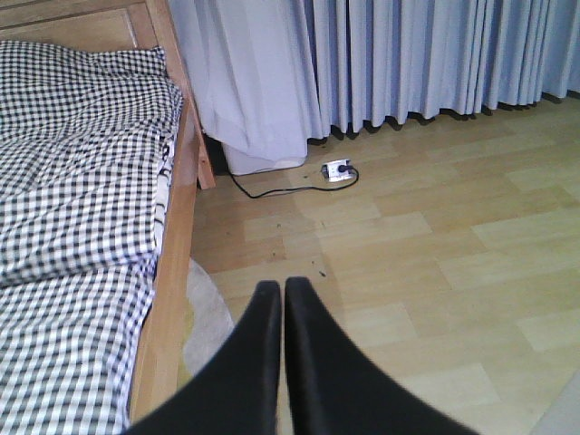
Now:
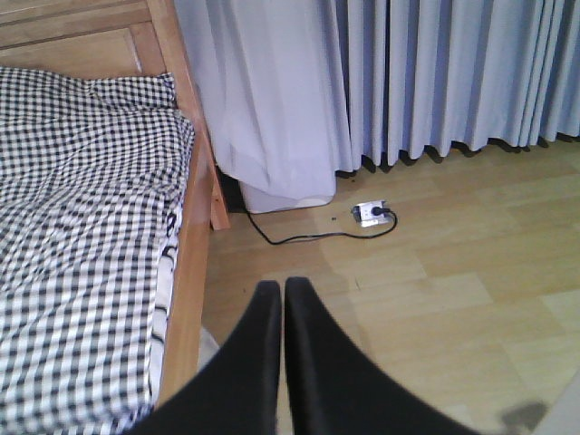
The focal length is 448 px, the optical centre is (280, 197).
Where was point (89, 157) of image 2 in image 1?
[96, 112]
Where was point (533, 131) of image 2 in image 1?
[477, 101]
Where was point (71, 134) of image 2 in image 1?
[80, 94]
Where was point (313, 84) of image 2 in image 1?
[284, 58]
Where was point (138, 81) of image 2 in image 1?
[134, 53]
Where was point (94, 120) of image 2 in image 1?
[99, 83]
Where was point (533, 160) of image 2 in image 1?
[478, 126]
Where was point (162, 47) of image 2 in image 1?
[154, 24]
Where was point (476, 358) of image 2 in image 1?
[415, 271]
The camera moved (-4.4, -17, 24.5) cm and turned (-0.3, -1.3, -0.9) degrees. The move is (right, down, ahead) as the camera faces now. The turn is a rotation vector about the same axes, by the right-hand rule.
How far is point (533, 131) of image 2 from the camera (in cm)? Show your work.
Same point in image 1: (477, 101)
Lens distortion: small
Corrected for the turn = (477, 101) rotated by (0.3, 1.3, 0.9) degrees = (491, 101)
Disparity in x = 491 - 533 = -42 px
Pixels from centre = 491 - 280 = 211 px
Depth = (focal length × move right - pixels from centre × move ahead) / disparity = (448 × (-4.4) - 211 × 24.5) / (-42) = (-1971.2 - 5169.5) / (-42) = -7140.7 / (-42) = 170.0 cm
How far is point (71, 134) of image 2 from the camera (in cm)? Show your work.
Same point in image 1: (80, 94)
Lens distortion: small
Corrected for the turn = (80, 94) rotated by (0.3, 1.3, 0.9) degrees = (93, 90)
Disparity in y = 90 - 134 = -44 px
Pixels from centre = 90 - 197 = -107 px
Depth = (focal length × move down - pixels from centre × move ahead) / disparity = (448 × (-17) - (-107) × 24.5) / (-44) = (-7616 - (-2621.5)) / (-44) = -4994.5 / (-44) = 113.5 cm
